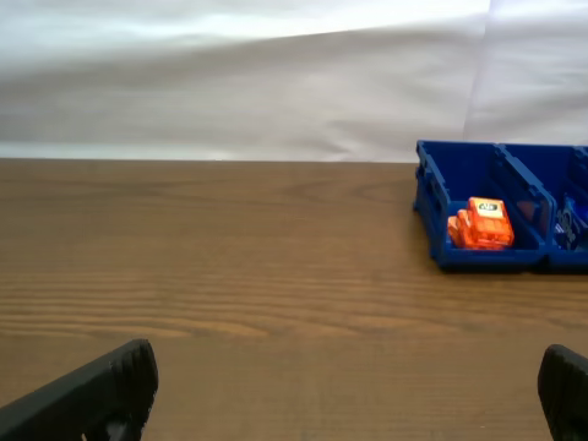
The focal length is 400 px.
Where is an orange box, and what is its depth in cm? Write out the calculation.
Position in the image: (493, 232)
Edges: (472, 225), (507, 218)
Size in pixels = √((507 - 472)² + (225 - 218)²) = 36 px
Actual size ≈ 3.6 cm
Depth = focal length × actual size / size in pixels = 400 × 3.6 / 36 = 40.0 cm
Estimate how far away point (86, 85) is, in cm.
55.7
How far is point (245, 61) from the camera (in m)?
0.539
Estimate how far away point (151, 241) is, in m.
0.427
